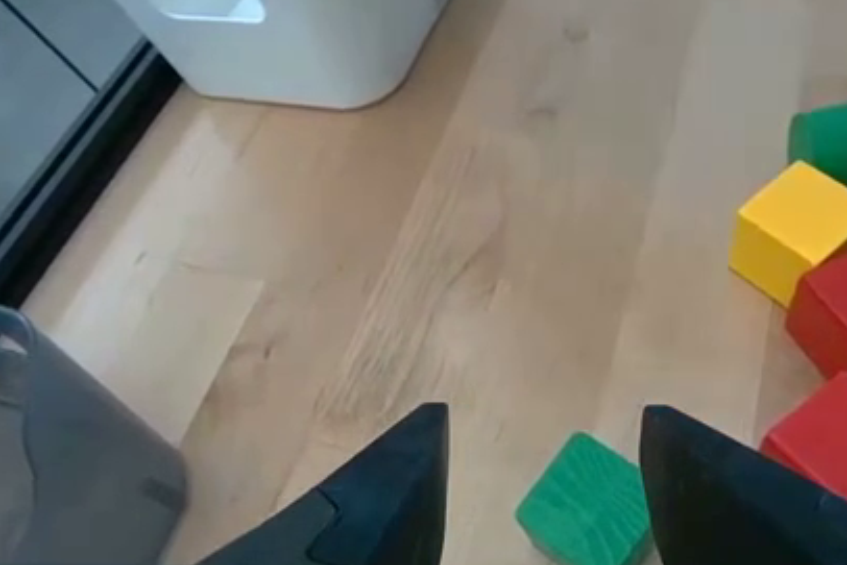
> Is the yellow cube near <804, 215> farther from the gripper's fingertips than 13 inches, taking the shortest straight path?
no
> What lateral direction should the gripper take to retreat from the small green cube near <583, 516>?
left
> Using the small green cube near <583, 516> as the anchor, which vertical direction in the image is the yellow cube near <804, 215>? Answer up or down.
up
